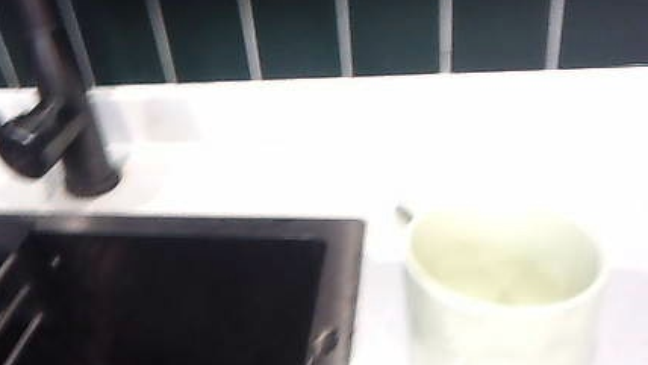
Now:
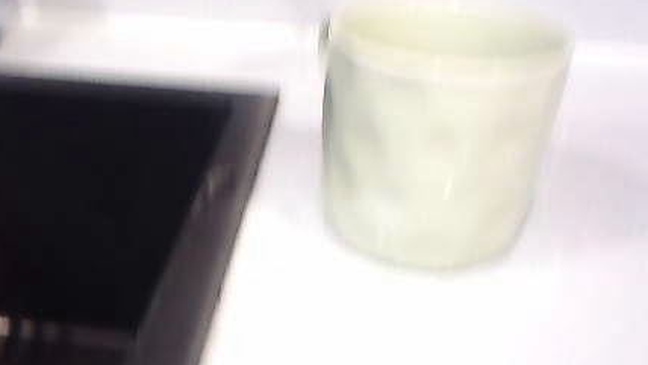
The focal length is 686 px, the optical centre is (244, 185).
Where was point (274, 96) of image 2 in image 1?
[361, 230]
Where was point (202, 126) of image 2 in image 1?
[303, 268]
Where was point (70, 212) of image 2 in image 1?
[195, 328]
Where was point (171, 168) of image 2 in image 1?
[278, 294]
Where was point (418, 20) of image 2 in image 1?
[479, 217]
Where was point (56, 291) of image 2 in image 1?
out of view
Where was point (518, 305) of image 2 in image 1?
out of view
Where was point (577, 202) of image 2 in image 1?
[634, 344]
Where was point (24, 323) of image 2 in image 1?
out of view
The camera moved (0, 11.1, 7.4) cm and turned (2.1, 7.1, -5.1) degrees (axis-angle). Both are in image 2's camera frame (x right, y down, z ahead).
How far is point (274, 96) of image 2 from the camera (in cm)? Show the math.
Match in image 1: (361, 230)
Lens distortion: small
Corrected for the turn = (361, 230) rotated by (-2.1, -7.1, 5.1) degrees = (270, 261)
Shift in y = 261 - 96 = 165 px
Pixels from centre = 261 - 185 = 76 px
Depth = (focal length * move down - pixels from centre * move ahead) / shift = (686 * 11.1 - 76 * 7.4) / 165 = (7614.6 - 562.4) / 165 = 7052.2 / 165 = 42.7 cm
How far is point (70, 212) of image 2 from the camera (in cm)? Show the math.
Match in image 1: (195, 328)
Lens distortion: small
Corrected for the turn = (195, 328) rotated by (-2.1, -7.1, 5.1) degrees = (94, 348)
Shift in y = 348 - 212 = 136 px
Pixels from centre = 348 - 185 = 163 px
Depth = (focal length * move down - pixels from centre * move ahead) / shift = (686 * 11.1 - 163 * 7.4) / 136 = (7614.6 - 1206.2) / 136 = 6408.4 / 136 = 47.1 cm
